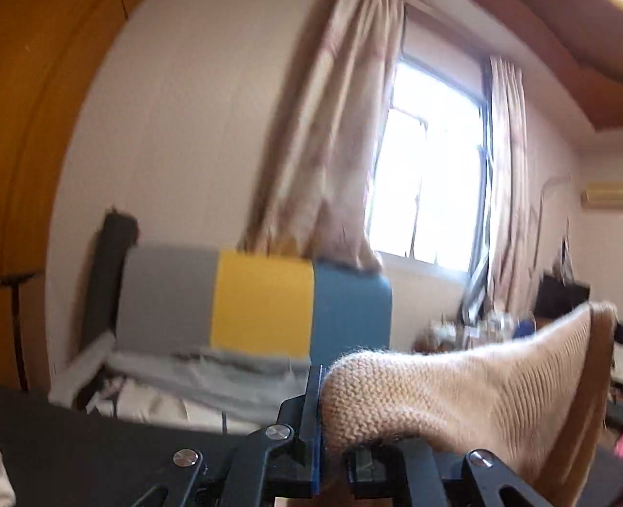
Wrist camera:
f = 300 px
Question: Tell me how far it is between the spot at pixel (276, 376) and the spot at pixel (233, 297). Use feet. Return JSON.
Answer: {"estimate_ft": 1.1}

Question: Looking at this photo, what's the depth of the spot at pixel (436, 114)? Use feet. Return JSON.
Answer: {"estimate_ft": 5.7}

Question: Would you say the spot at pixel (276, 376) lies more than 2 feet from where the camera is? Return JSON.
Answer: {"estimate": true}

Question: how far the spot at pixel (319, 44) from the spot at pixel (500, 99)
Use feet. Return JSON.
Answer: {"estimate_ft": 4.4}

Question: Distance of the spot at pixel (233, 297) from camera < 7.6 feet? Return JSON.
Answer: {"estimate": true}

